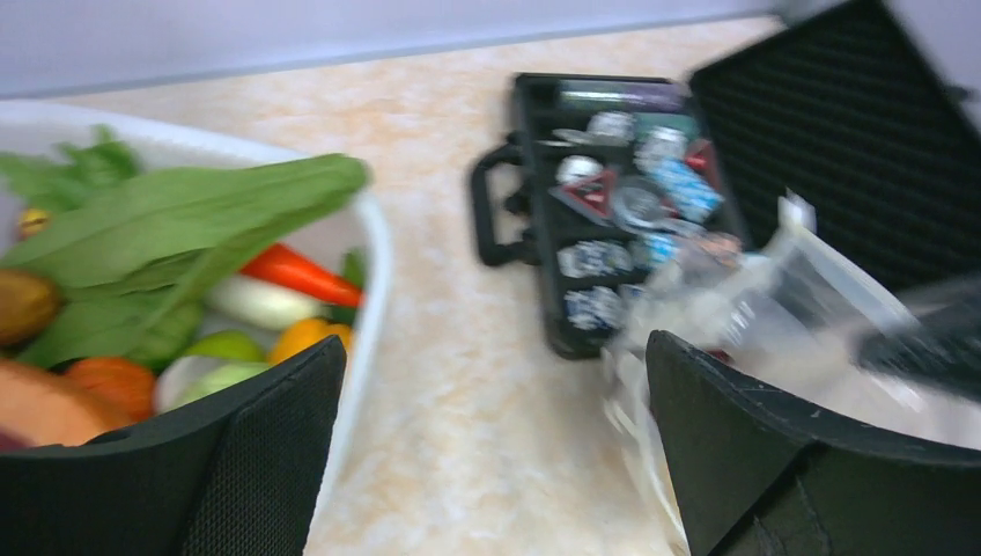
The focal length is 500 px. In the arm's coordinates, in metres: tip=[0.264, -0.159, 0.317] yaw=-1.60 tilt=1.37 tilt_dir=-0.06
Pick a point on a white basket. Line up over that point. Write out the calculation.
White basket: pixel (38, 124)
Where the gripper would land: (447, 475)
Gap right in the picture: about -0.302 m
Gap up in the picture: about 0.203 m
Picture right, in the arm's axes = (cos(yaw), sin(yaw)) = (cos(-1.60), sin(-1.60)) = (-0.029, -1.000)
Picture up, in the arm's axes = (-sin(yaw), cos(yaw)) = (1.000, -0.029)
Move = gap right * picture right + gap up * picture up = -0.302 * (-0.029, -1.000) + 0.203 * (1.000, -0.029) = (0.212, 0.296) m
Goal = tip + move = (0.264, -0.159) + (0.212, 0.296) = (0.476, 0.137) m
Distance to move = sqrt(0.212^2 + 0.296^2) = 0.364 m
Lined up already (within 0.02 m)? 0.364 >= 0.02, so no
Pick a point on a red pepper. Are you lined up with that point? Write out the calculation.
Red pepper: pixel (280, 266)
Where the gripper would land: (447, 475)
Gap right in the picture: about -0.141 m
Gap up in the picture: about 0.138 m
Picture right, in the arm's axes = (cos(yaw), sin(yaw)) = (cos(-1.60), sin(-1.60)) = (-0.029, -1.000)
Picture up, in the arm's axes = (-sin(yaw), cos(yaw)) = (1.000, -0.029)
Move = gap right * picture right + gap up * picture up = -0.141 * (-0.029, -1.000) + 0.138 * (1.000, -0.029) = (0.142, 0.137) m
Goal = tip + move = (0.264, -0.159) + (0.142, 0.137) = (0.406, -0.022) m
Distance to move = sqrt(0.142^2 + 0.137^2) = 0.197 m
Lined up (within 0.02 m)? 0.197 >= 0.02, so no
